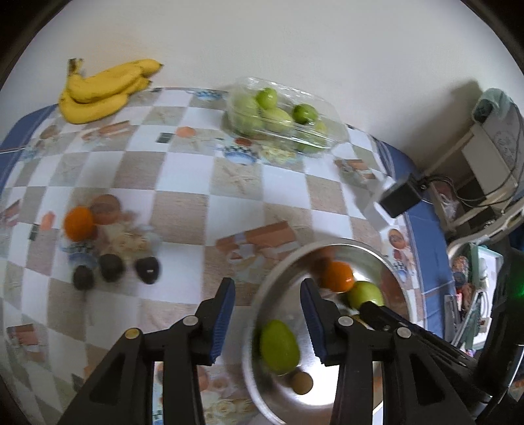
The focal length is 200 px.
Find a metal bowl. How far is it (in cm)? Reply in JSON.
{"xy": [277, 300], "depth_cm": 19.9}
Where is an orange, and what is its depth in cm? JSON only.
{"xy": [337, 278], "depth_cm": 20.9}
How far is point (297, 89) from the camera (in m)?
0.30
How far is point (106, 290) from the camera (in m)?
0.15
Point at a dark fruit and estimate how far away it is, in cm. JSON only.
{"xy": [148, 267], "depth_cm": 16.1}
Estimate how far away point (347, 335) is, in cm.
6.7
